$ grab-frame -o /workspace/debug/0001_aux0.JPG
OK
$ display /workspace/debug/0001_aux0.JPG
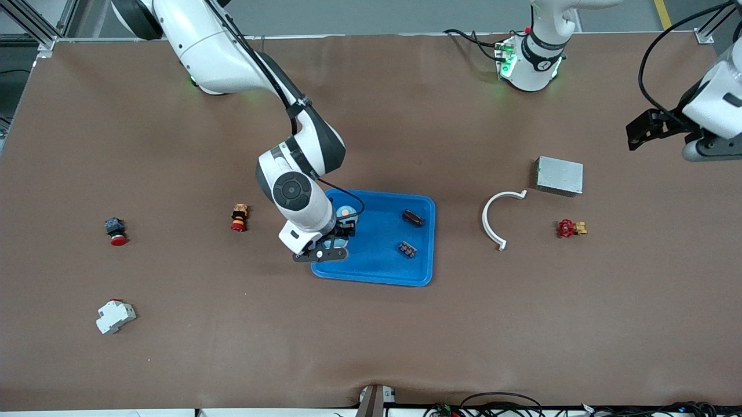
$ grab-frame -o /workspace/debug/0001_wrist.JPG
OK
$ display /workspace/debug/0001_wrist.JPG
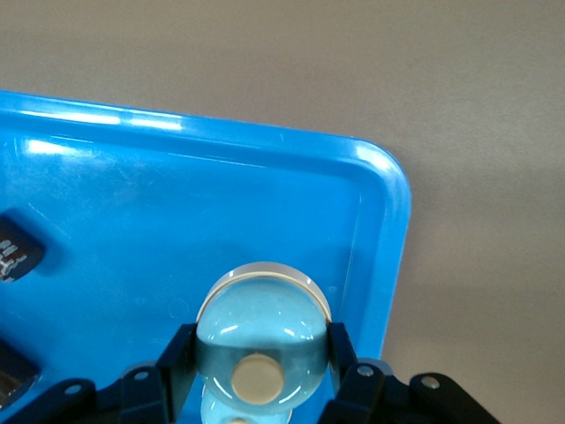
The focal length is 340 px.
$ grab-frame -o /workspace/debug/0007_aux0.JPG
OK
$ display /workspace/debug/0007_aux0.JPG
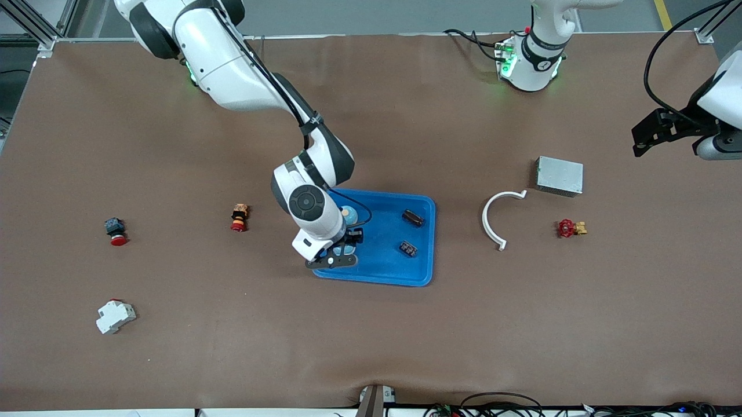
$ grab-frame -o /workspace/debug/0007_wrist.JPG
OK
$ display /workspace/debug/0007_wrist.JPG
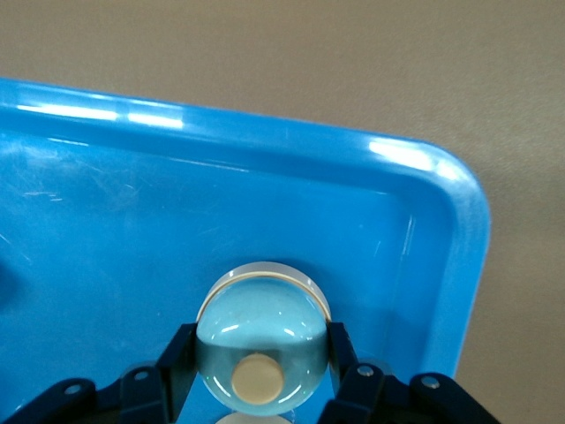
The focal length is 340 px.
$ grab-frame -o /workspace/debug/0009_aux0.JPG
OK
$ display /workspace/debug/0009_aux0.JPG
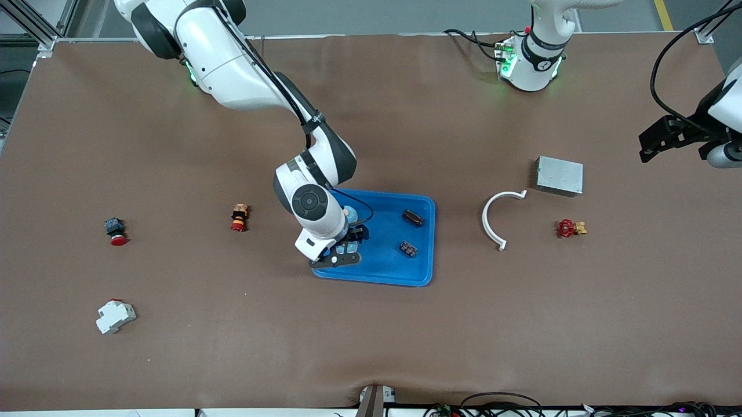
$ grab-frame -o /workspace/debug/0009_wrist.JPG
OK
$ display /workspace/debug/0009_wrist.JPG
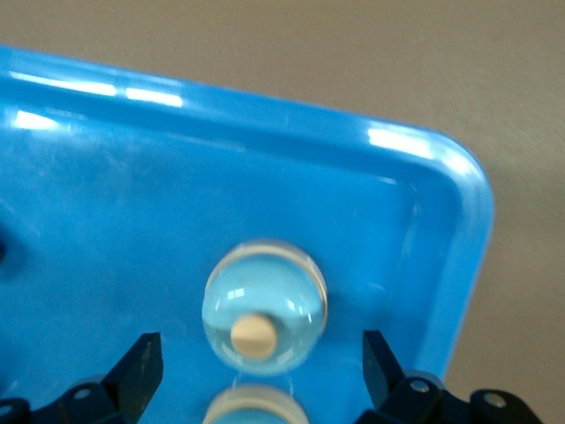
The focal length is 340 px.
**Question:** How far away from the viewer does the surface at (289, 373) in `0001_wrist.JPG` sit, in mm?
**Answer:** 127 mm.

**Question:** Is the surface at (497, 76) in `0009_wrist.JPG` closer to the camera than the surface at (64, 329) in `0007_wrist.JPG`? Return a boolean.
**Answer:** True

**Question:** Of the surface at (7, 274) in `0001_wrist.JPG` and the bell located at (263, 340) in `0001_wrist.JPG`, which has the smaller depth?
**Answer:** The bell located at (263, 340) in `0001_wrist.JPG`.

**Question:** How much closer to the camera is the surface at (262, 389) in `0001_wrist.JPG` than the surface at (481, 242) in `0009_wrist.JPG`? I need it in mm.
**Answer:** 23 mm.

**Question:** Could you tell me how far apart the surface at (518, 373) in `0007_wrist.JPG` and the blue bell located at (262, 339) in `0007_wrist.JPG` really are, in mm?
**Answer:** 140 mm.

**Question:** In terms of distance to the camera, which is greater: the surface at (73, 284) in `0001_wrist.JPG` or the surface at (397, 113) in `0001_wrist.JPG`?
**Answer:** The surface at (73, 284) in `0001_wrist.JPG`.

